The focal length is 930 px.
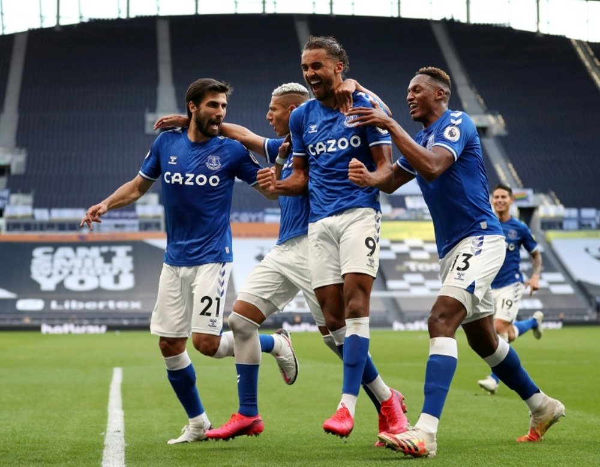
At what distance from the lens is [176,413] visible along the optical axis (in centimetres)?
857

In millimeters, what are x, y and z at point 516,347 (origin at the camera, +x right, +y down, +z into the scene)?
(4680, 2460, 20172)

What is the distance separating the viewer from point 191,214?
6.65 metres

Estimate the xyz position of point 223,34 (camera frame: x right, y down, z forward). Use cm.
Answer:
(-408, -1061, 4981)

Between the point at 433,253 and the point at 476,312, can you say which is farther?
the point at 433,253

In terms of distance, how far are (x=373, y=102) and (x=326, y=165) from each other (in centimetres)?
50

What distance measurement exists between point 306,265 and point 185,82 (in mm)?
40430

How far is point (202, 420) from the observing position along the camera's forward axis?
21.8 ft

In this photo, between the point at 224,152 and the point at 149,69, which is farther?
the point at 149,69

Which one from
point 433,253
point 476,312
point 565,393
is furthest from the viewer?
point 433,253

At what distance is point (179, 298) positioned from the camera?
6.66 meters

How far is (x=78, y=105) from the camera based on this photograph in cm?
4450

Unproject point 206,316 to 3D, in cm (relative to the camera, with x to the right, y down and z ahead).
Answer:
(-65, 58, 655)

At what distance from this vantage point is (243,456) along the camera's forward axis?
5605mm

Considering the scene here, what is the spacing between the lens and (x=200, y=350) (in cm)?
662

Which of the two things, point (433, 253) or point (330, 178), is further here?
point (433, 253)

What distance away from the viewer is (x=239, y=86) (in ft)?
151

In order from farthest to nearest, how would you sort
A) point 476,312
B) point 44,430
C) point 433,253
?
point 433,253
point 44,430
point 476,312

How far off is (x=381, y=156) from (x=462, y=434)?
2263mm

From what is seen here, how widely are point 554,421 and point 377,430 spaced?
1.42 meters

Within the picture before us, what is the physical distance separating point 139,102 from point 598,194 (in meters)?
21.5

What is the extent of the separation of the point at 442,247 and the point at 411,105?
0.94m

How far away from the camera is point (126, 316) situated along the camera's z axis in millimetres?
31500
